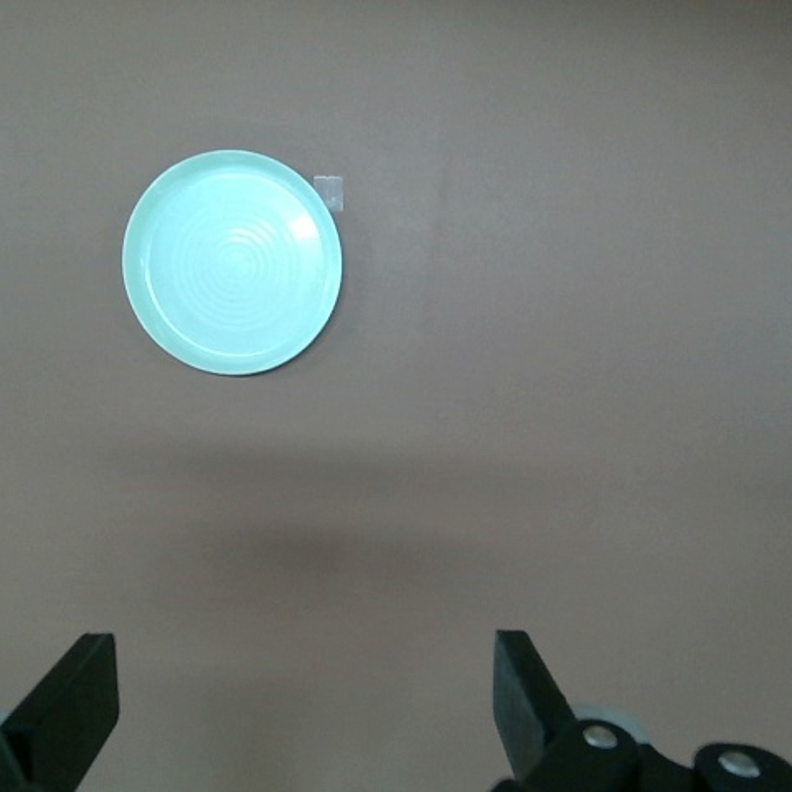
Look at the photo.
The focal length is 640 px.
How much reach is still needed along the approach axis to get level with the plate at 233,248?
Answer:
About 400 mm, forward only.
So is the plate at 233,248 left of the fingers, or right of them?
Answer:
Should be left.
